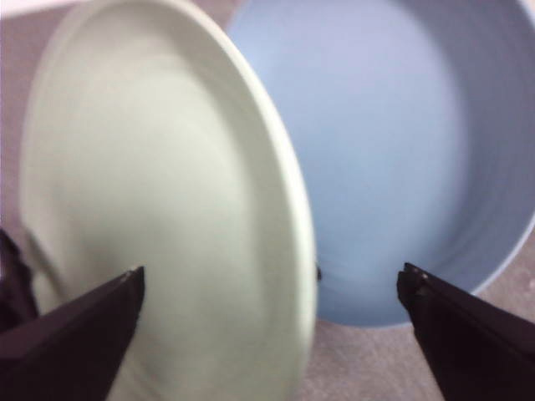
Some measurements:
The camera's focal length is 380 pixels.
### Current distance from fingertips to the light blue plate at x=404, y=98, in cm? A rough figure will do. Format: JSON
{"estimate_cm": 13}

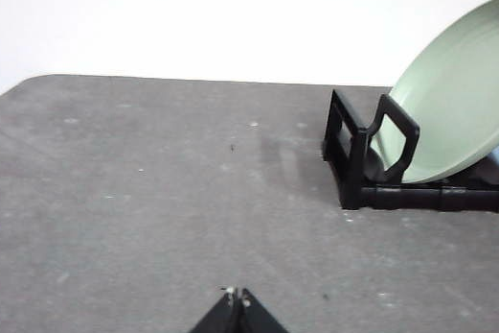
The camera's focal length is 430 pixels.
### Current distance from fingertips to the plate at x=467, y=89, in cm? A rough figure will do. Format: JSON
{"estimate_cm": 41}

